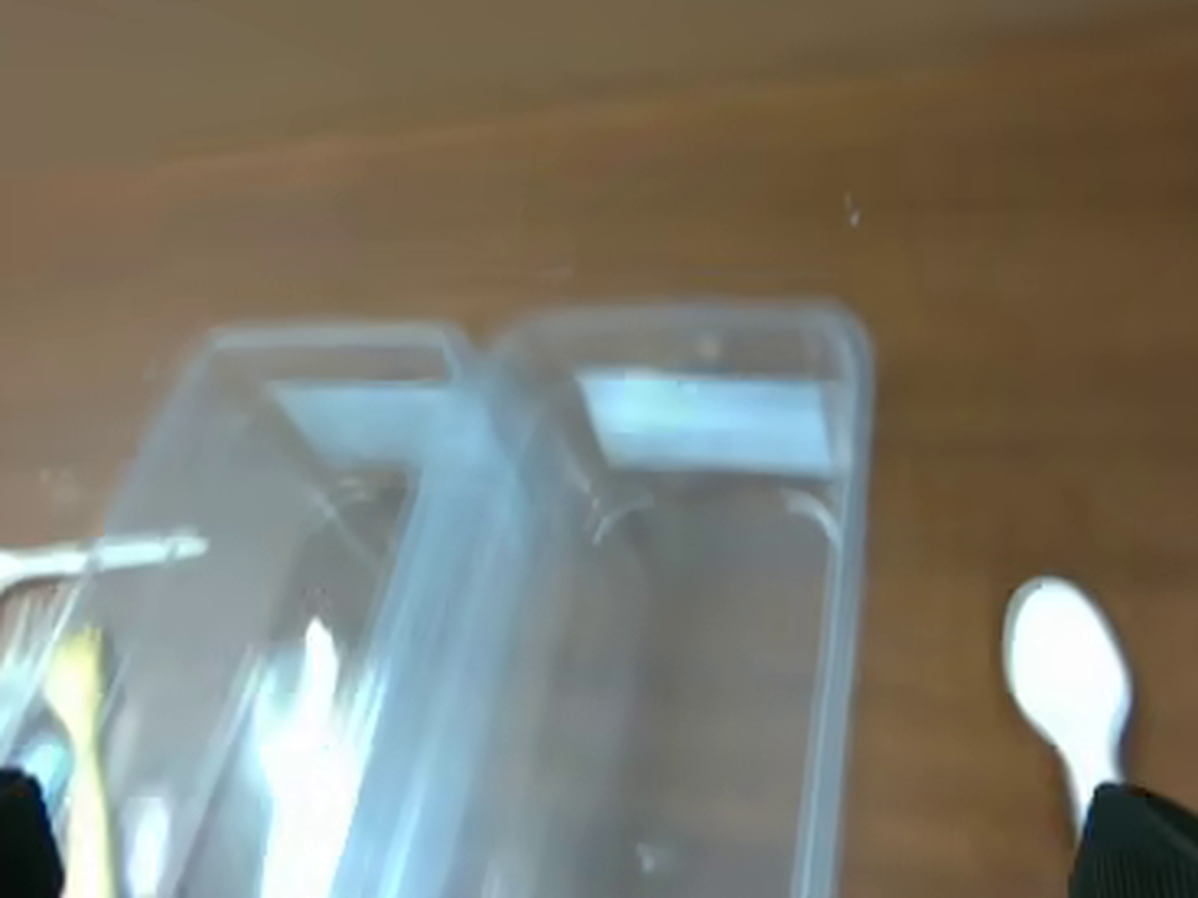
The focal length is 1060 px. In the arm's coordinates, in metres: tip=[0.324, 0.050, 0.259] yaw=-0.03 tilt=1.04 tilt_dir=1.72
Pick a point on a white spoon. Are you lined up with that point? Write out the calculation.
White spoon: at (1069, 678)
Going straight down, the gripper lands: below the image
Offset right in the image ≈ 0.091 m
Offset up in the image ≈ 0.103 m
Image right, in the arm's axes = (cos(yaw), sin(yaw)) = (cos(-0.03), sin(-0.03)) = (1.000, -0.030)
Image up, in the arm's axes = (-sin(yaw), cos(yaw)) = (0.030, 1.000)
Move = offset right × image right + offset up × image up = 0.091 × (1.000, -0.030) + 0.103 × (0.030, 1.000) = (0.094, 0.100) m
Goal = tip + move = (0.324, 0.050) + (0.094, 0.100) = (0.418, 0.150) m
Length of the move = √(0.094² + 0.100²) = 0.137 m
Lined up (within 0.02 m)? 0.137 ≥ 0.02, so no
